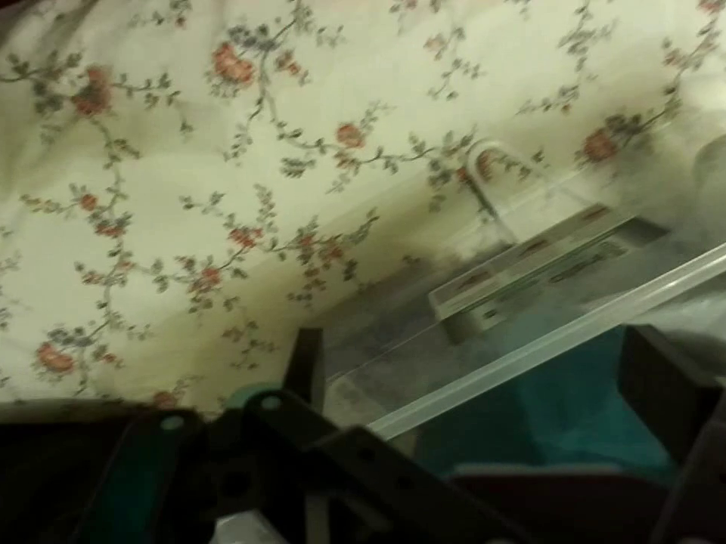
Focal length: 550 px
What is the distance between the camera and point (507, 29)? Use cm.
Maybe 46.7 centimetres.
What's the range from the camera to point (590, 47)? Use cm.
The depth is 47.7 centimetres.
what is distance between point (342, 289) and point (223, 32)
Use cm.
Best guess: 24.7 centimetres.
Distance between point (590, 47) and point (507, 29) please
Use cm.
Close to 7.5 centimetres.
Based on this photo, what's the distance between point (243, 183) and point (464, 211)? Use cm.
That's roughly 20.4 centimetres.
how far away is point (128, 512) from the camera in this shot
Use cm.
Looks like 8.8 centimetres.
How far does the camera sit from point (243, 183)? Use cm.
49.7 centimetres, roughly.
